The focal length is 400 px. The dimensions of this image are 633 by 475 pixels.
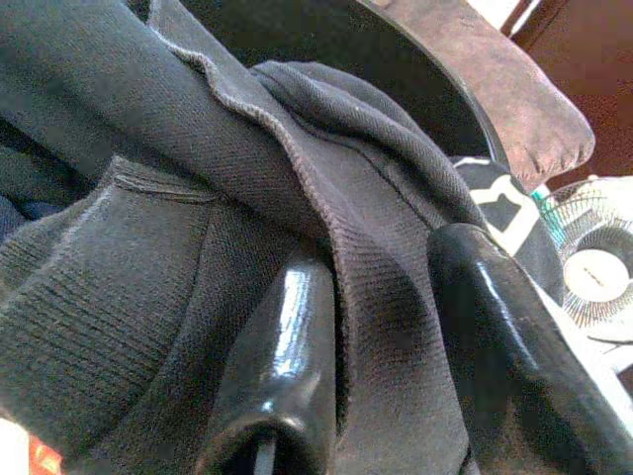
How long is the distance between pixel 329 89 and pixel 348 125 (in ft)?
0.052

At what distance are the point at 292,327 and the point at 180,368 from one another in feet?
0.106

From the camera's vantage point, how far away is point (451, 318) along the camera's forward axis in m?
0.077

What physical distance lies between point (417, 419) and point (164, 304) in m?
0.063

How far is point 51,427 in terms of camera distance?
6.9cm

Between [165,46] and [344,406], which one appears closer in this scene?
[344,406]

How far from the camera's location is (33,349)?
0.069 metres

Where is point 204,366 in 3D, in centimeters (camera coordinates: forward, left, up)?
(8.4, 2.3, -2.8)

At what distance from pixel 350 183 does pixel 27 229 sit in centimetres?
8.0

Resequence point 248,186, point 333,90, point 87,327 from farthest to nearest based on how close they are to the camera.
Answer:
point 333,90 > point 248,186 > point 87,327

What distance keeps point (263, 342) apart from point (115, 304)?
3.5cm

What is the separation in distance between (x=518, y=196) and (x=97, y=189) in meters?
0.160

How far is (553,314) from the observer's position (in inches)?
2.39

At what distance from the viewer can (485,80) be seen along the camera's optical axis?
75.9 centimetres

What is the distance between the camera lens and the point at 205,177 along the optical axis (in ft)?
0.325

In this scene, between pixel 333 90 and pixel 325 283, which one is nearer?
pixel 325 283

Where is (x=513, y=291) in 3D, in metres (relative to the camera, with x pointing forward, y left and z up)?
(0.065, -0.033, -0.010)

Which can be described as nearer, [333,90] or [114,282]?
[114,282]

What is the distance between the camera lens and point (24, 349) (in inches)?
2.68

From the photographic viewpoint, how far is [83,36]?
0.095 meters

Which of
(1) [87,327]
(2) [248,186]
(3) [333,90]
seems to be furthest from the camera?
(3) [333,90]

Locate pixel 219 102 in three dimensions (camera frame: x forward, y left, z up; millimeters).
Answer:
(100, 24, 32)

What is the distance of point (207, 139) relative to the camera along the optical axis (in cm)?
9.6
